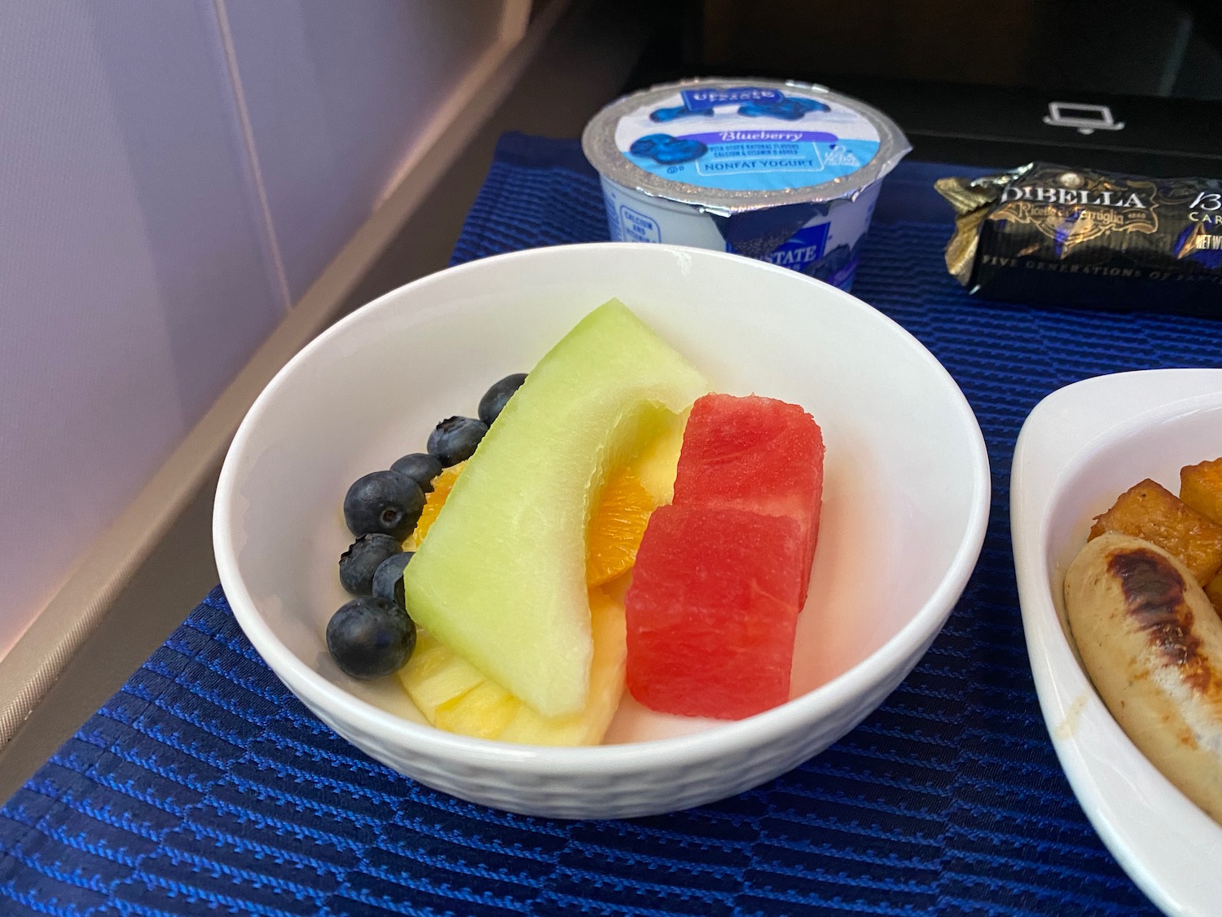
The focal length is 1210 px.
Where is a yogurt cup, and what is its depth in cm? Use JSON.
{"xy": [745, 169], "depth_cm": 28.1}
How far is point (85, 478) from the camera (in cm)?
27.9
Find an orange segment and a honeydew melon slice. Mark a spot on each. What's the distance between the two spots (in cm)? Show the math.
Orange segment: pixel (604, 526), depth ≈ 21.5 cm
Honeydew melon slice: pixel (544, 509), depth ≈ 20.5 cm
Difference in the image plane ≈ 1.1 cm
Depth difference = 21.5 − 20.5 = 1.0 cm
Distance = √(difference in the image plane² + depth difference²) = √(1.1² + 1.0²) = 1.5 cm
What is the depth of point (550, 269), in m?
0.252
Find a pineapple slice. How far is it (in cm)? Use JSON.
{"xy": [506, 711], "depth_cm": 18.8}
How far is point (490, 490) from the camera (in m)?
0.208
